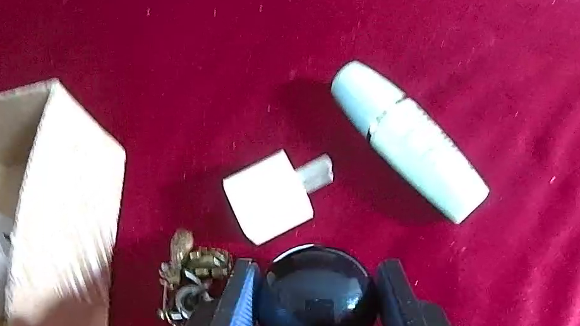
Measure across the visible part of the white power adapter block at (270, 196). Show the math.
Real span ≈ 4.5 cm
Endpoints: (235, 215), (331, 166)
Apparent span = √((331 − 235)² + (215 − 166)²) = 108 px
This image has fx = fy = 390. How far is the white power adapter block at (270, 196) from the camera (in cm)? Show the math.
Distance from the camera = focal length × real span / apparent span = 390 × 4.5 / 108 = 16.2 cm
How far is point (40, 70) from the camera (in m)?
0.229
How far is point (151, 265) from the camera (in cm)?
17.3
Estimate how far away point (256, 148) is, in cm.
19.2
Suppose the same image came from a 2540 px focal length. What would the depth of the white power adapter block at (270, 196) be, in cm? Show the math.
Distance from the camera = focal length × real span / apparent span = 2540 × 4.5 / 108 = 105.8 cm
